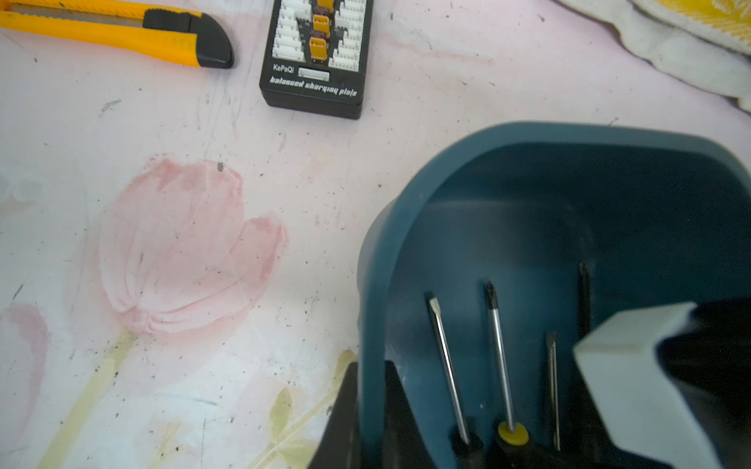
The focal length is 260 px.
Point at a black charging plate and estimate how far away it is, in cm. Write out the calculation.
Pixel: (315, 81)
Endpoints: (265, 49), (367, 60)
Size in the image = √((367 − 265)² + (60 − 49)²) = 103 px
True size ≈ 6.7 cm
Depth = focal length × true size / size in the image = 260 × 6.7 / 103 = 16.9 cm
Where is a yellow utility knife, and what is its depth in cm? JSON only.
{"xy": [121, 33], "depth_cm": 17.0}
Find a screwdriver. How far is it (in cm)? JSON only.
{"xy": [513, 434], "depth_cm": 14.7}
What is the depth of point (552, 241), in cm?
16.1
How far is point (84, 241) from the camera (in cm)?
16.2
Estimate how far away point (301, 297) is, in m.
0.17
